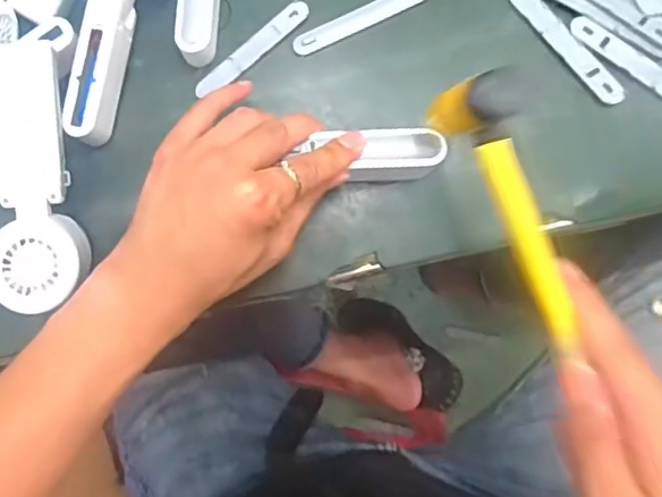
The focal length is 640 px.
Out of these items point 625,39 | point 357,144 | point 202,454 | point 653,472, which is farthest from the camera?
point 202,454

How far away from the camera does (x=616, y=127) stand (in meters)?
0.432

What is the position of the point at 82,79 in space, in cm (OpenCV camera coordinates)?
(-16.0, -10.8, 37.8)

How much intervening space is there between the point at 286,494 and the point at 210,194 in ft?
0.911

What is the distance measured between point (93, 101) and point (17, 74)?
50 mm

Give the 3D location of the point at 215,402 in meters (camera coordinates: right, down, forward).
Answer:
(-0.103, 0.130, 0.556)

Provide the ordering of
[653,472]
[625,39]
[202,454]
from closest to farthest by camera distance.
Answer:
[653,472]
[625,39]
[202,454]

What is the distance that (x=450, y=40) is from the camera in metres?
0.436

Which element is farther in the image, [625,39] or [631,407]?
[625,39]

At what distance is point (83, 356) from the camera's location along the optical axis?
1.055 ft

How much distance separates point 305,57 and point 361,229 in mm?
122

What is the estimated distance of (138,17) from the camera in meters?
0.408

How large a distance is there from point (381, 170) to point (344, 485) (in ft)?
0.847

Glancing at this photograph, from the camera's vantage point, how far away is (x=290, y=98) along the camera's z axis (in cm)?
42.8

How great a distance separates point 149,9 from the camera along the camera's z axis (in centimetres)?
41.0

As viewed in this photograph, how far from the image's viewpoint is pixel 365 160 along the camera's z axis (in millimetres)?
380

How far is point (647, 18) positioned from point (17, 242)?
413 mm

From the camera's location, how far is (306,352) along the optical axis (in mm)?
838

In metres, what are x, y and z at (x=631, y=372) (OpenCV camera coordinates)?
(0.125, 0.051, 0.320)

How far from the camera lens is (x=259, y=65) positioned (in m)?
0.419

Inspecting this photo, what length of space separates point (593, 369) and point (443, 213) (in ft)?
0.418

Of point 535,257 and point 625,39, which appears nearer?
point 535,257

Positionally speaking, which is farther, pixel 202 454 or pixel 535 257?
pixel 202 454
